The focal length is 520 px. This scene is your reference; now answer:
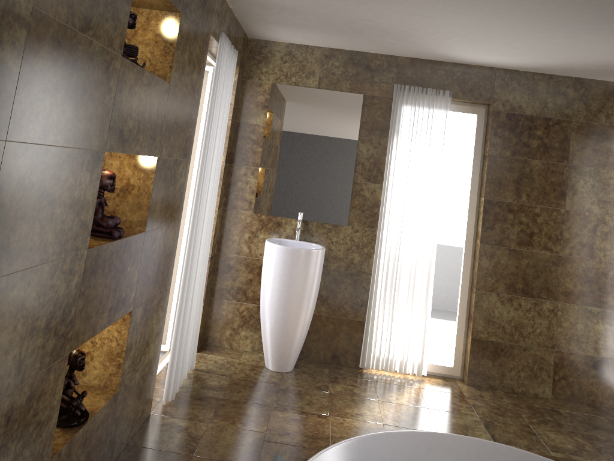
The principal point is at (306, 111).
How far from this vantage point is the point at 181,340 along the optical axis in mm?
3118

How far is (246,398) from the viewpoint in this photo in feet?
10.7

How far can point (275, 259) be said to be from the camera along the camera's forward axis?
3747 mm

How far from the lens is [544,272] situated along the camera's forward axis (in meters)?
4.05

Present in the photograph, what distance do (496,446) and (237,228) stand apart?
2.30 metres

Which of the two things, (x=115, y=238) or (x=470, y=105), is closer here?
(x=115, y=238)

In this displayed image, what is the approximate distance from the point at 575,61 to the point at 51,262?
11.8ft

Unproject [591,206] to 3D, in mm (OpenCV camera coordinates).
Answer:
(2246, 754, 4091)

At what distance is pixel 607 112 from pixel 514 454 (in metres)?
2.70

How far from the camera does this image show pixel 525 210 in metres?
4.11

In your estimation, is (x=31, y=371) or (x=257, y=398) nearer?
(x=31, y=371)

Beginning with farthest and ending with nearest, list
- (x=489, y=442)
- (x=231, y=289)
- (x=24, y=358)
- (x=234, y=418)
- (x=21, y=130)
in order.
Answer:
(x=231, y=289), (x=234, y=418), (x=489, y=442), (x=24, y=358), (x=21, y=130)

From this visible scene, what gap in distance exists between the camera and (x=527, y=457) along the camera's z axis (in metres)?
2.59

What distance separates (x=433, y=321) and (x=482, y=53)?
345 cm

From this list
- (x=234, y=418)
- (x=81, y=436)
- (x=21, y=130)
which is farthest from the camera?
(x=234, y=418)

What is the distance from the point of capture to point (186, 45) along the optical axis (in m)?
2.71

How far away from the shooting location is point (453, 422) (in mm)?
3311

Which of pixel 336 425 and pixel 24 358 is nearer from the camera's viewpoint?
pixel 24 358

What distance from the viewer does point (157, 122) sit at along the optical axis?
242 cm

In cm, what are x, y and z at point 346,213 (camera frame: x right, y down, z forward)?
(32, 82, 416)

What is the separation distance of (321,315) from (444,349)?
1572 mm

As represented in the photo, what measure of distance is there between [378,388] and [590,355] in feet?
5.54

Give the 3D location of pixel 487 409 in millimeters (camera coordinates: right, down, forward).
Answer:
(1248, 2058, 3578)
